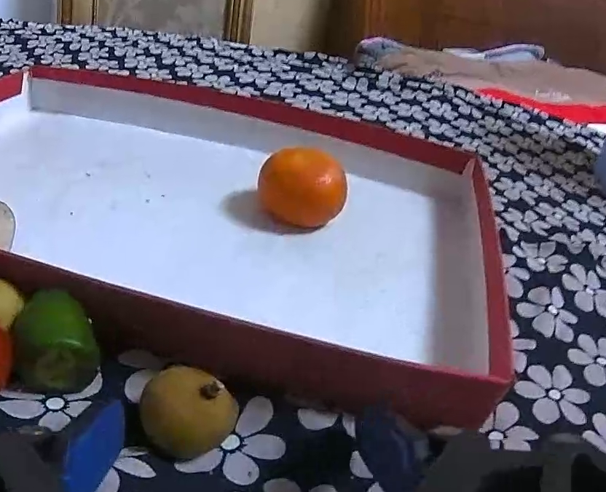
<question>For this image, determine the depth of the point at x=376, y=148. Measure in mm.</question>
<answer>The estimated depth of the point at x=376, y=148 from the camera is 329 mm.</answer>
<question>how much further back is the point at x=146, y=101 compared to the point at x=576, y=332
Measure in mm.</question>
<answer>From the camera, the point at x=146, y=101 is more distant than the point at x=576, y=332 by 97 mm.</answer>
<question>Need the closer of the point at x=419, y=2 and the point at x=123, y=108 to the camera.</question>
<answer>Checking the point at x=419, y=2 against the point at x=123, y=108, the one with less depth is the point at x=123, y=108.</answer>
<question>whether the point at x=44, y=197 is farther from the viewer than the point at x=567, y=172
Yes or no?</question>
<answer>no</answer>
